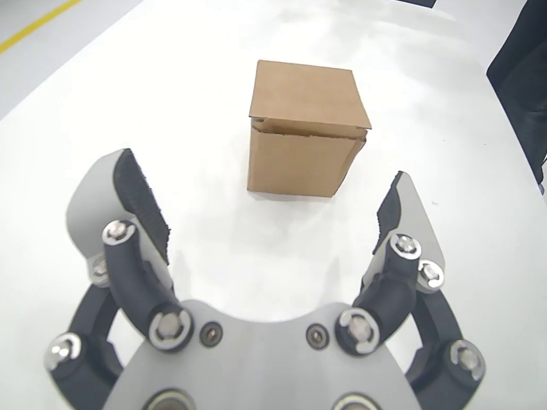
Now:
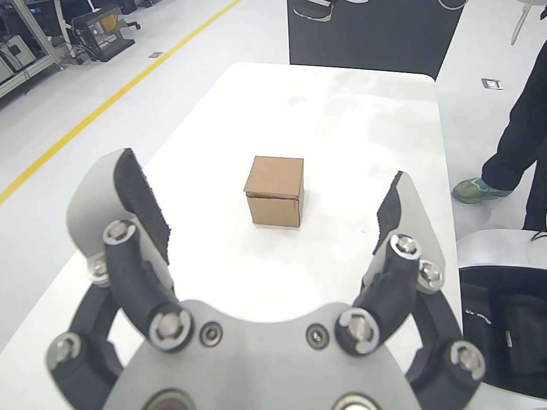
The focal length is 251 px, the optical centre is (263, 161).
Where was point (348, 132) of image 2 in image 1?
[371, 61]
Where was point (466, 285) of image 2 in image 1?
hidden
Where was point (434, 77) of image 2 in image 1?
hidden
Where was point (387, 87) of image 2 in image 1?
[405, 17]
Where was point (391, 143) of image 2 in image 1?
[430, 80]
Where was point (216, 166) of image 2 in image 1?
[172, 94]
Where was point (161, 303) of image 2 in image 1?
on the gripper
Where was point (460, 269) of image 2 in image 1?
hidden
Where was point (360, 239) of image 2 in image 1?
[431, 212]
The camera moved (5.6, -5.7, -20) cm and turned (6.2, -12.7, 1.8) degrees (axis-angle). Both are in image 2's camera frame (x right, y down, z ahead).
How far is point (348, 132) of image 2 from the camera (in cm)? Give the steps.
Match in image 1: (371, 61)
Lens distortion: small
Without the rotation = (371, 61) rotated by (-6.2, 12.7, -1.8) degrees = (436, 76)
Disparity in x = 436 - 348 = 88 px
Pixels from centre = 436 - 263 = 173 px
Depth = (focal length · move right - pixels from centre · move ahead) / disparity = (251 · 5.6 - 173 · (-20)) / 88 = (1405.6 - (-3460)) / 88 = 4865.6 / 88 = 55.3 cm
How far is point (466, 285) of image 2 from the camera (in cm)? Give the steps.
Match in image 1: hidden, so can't triangulate
Depth ≈ 67.7 cm
